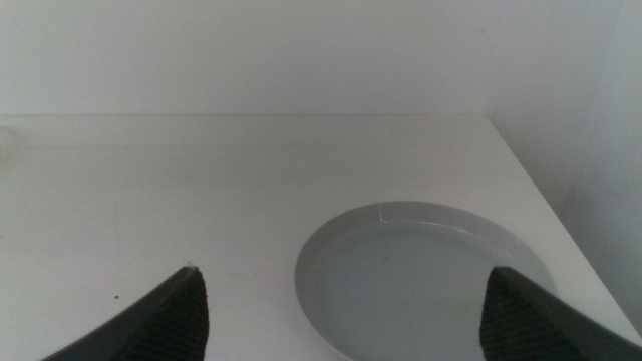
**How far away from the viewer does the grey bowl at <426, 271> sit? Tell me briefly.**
Somewhere near 358 mm.

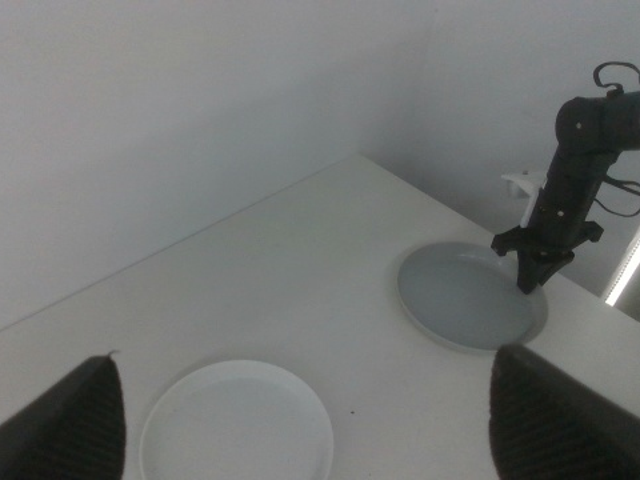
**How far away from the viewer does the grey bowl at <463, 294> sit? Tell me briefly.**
Somewhere near 771 mm.

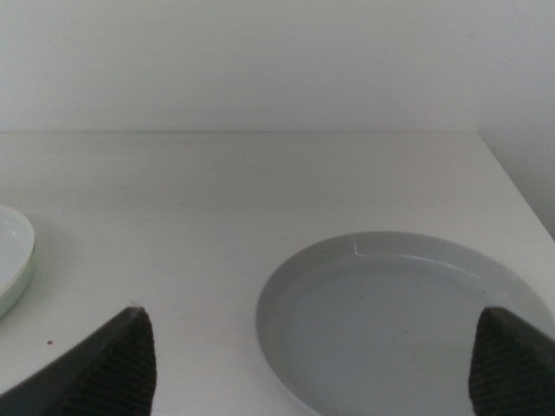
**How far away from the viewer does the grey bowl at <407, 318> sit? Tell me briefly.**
Somewhere near 351 mm.

